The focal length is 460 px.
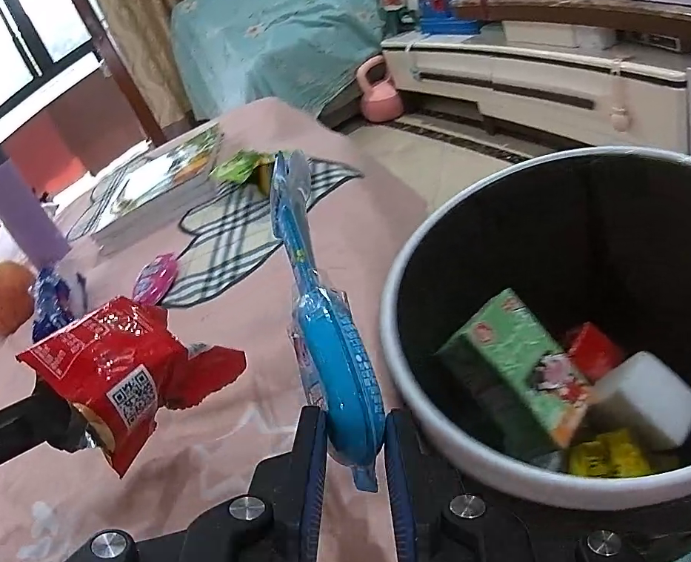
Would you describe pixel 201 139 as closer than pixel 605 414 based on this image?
No

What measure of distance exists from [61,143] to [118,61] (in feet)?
5.160

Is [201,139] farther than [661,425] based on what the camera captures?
Yes

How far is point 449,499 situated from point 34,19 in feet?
14.040

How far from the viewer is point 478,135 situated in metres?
1.387

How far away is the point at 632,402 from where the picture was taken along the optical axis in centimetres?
18.6

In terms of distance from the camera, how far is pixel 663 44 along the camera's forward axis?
0.743 meters

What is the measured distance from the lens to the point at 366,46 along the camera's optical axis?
5.192ft

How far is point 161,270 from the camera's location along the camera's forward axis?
13.90 inches

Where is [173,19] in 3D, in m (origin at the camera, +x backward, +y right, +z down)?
(-1.943, -0.878, -1.347)

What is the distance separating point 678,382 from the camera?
0.181 meters

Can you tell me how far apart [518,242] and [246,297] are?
0.176 meters

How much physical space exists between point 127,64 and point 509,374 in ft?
8.455

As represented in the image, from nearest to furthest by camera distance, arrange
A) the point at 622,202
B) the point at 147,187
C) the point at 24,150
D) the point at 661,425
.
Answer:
the point at 661,425
the point at 622,202
the point at 147,187
the point at 24,150

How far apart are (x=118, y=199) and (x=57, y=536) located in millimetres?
425

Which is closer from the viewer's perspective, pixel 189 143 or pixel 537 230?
pixel 537 230

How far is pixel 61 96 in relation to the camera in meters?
3.030

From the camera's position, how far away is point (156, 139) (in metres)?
2.381

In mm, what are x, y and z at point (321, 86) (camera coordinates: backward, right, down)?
(-1606, -90, -732)

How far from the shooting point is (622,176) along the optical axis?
0.740 ft

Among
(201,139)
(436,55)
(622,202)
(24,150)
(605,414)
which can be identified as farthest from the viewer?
(24,150)

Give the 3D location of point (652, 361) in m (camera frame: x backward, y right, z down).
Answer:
(-0.189, 0.154, 0.039)

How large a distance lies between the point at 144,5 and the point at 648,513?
8.590 ft
